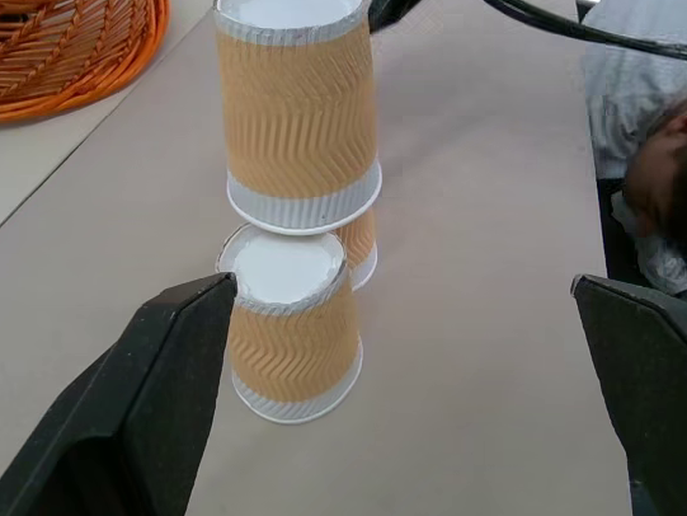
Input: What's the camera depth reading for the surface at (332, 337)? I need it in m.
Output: Approximately 0.210 m
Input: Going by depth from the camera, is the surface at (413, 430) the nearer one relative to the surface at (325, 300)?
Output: No
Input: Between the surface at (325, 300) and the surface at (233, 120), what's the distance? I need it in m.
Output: Approximately 0.075 m
